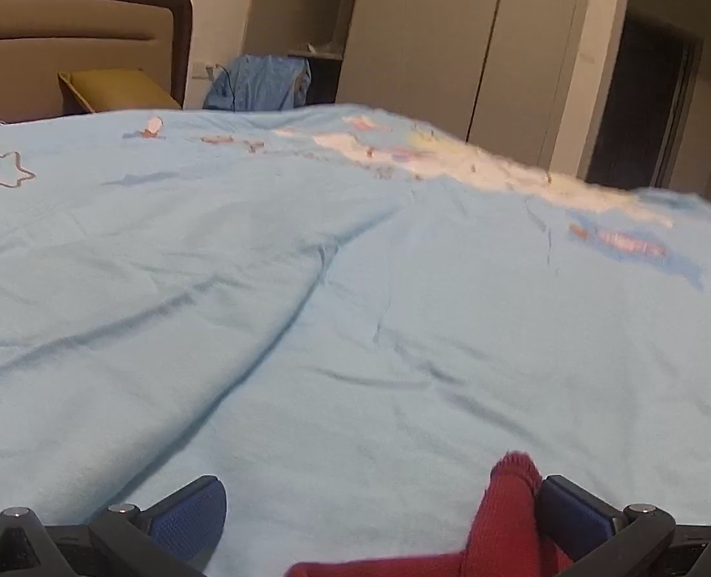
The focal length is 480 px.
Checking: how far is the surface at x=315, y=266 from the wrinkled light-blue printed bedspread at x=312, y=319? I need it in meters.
approximately 0.056 meters

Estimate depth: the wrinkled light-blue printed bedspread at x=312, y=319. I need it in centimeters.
approximately 26.9 centimeters

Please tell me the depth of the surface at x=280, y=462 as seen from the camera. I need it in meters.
approximately 0.164 meters

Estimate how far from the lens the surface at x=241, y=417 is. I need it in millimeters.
approximately 184 millimeters

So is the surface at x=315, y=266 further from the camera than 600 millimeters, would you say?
no

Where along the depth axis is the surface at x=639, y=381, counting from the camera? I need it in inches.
approximately 10.5 inches

